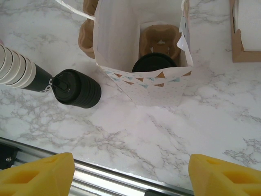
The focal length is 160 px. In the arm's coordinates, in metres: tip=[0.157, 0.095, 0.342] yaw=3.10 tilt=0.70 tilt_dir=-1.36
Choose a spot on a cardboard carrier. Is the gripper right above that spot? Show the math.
Cardboard carrier: pixel (160, 37)
Going straight down, the gripper lands at: (159, 144)
Offset right in the image ≈ 0.014 m
Offset up in the image ≈ 0.290 m
Image right, in the arm's axes = (cos(yaw), sin(yaw)) = (cos(3.10), sin(3.10)) = (-0.999, 0.042)
Image up, in the arm's axes = (-sin(yaw), cos(yaw)) = (-0.042, -0.999)
Move = offset right * image right + offset up * image up = 0.014 * (-0.999, 0.042) + 0.290 * (-0.042, -0.999) = (-0.026, -0.289) m
Target = tip + move = (0.157, 0.095) + (-0.026, -0.289) = (0.131, -0.194) m
Length of the move = sqrt((-0.026)^2 + (-0.289)^2) = 0.290 m
Lined up (within 0.02 m)? 0.290 >= 0.02, so no
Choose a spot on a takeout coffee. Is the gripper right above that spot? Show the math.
Takeout coffee: pixel (155, 63)
Going straight down, the gripper lands at: (159, 144)
Offset right in the image ≈ 0.005 m, ignoring height (the point only appears left of the landing spot because of the viewpoint)
Offset up in the image ≈ 0.145 m
Image right, in the arm's axes = (cos(yaw), sin(yaw)) = (cos(3.10), sin(3.10)) = (-0.999, 0.042)
Image up, in the arm's axes = (-sin(yaw), cos(yaw)) = (-0.042, -0.999)
Move = offset right * image right + offset up * image up = 0.005 * (-0.999, 0.042) + 0.145 * (-0.042, -0.999) = (-0.011, -0.145) m
Target = tip + move = (0.157, 0.095) + (-0.011, -0.145) = (0.146, -0.050) m
Length of the move = sqrt((-0.011)^2 + (-0.145)^2) = 0.145 m
Lined up (within 0.02 m)? 0.145 >= 0.02, so no
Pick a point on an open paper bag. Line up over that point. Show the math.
Open paper bag: pixel (122, 33)
Going straight down, the gripper lands at: (159, 144)
Offset right in the image ≈ -0.054 m
Offset up in the image ≈ 0.214 m
Image right, in the arm's axes = (cos(yaw), sin(yaw)) = (cos(3.10), sin(3.10)) = (-0.999, 0.042)
Image up, in the arm's axes = (-sin(yaw), cos(yaw)) = (-0.042, -0.999)
Move = offset right * image right + offset up * image up = -0.054 * (-0.999, 0.042) + 0.214 * (-0.042, -0.999) = (0.045, -0.216) m
Target = tip + move = (0.157, 0.095) + (0.045, -0.216) = (0.202, -0.121) m
Length of the move = sqrt(0.045^2 + (-0.216)^2) = 0.221 m
Lined up to begin with (within 0.02 m)? 0.221 >= 0.02, so no
